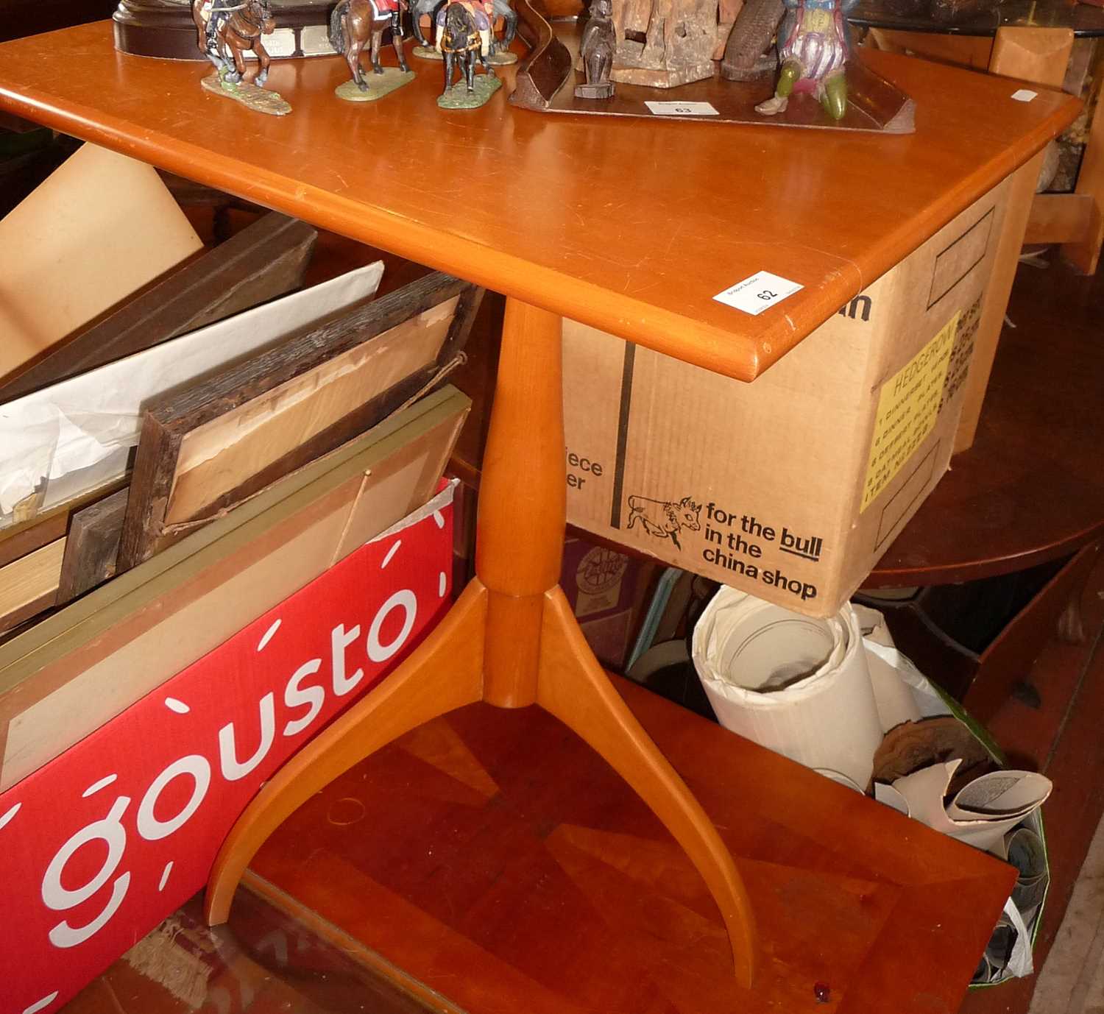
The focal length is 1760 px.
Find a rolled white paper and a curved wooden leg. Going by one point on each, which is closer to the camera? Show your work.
Rolled white paper: pixel (790, 681), depth ≈ 175.8 cm
Curved wooden leg: pixel (639, 767), depth ≈ 150.5 cm
Depths: 150.5 < 175.8
Closer: curved wooden leg
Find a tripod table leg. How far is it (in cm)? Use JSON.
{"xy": [360, 736], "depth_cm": 153.1}
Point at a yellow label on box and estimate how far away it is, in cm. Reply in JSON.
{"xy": [907, 410], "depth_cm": 142.2}
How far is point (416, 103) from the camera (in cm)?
134.1
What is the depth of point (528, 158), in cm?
125.3
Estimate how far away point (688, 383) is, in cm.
140.3
